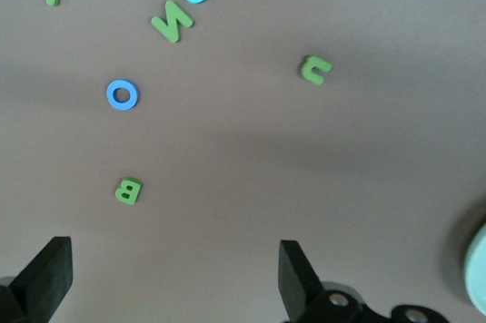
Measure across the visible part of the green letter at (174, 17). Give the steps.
True size ≈ 3.0 cm
Endpoints: (161, 32), (182, 10)
Size in pixels = √((182 − 161)² + (32 − 10)²) = 30 px
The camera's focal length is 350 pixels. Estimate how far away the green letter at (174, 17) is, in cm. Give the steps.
Depth = focal length × true size ÷ size in pixels = 350 × 3.0 ÷ 30 = 35.0 cm
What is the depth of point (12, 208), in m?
0.44
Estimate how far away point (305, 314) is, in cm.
9.9
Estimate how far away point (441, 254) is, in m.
0.43
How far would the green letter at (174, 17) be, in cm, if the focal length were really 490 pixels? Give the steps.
Depth = focal length × true size ÷ size in pixels = 490 × 3.0 ÷ 30 = 49.0 cm
